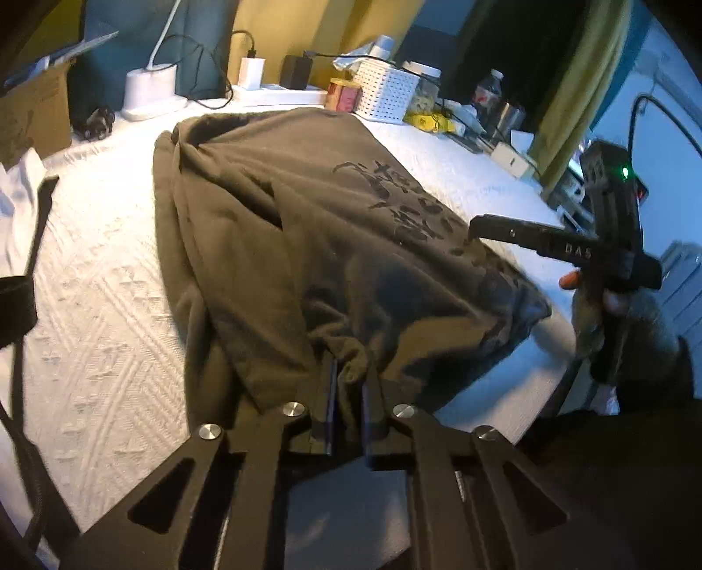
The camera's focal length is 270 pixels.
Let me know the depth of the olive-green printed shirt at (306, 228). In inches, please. 6.0
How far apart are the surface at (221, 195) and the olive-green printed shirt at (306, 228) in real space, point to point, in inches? 2.6
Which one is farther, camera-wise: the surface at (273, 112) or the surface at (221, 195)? surface at (273, 112)
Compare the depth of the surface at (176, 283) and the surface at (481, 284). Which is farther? surface at (481, 284)
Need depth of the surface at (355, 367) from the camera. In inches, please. 4.5
